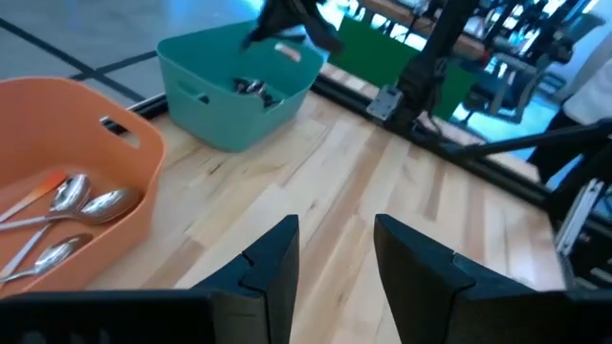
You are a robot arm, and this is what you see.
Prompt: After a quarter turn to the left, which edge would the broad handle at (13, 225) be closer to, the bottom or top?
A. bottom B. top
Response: A. bottom

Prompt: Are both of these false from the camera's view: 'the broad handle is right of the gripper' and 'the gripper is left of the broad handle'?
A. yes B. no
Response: A. yes

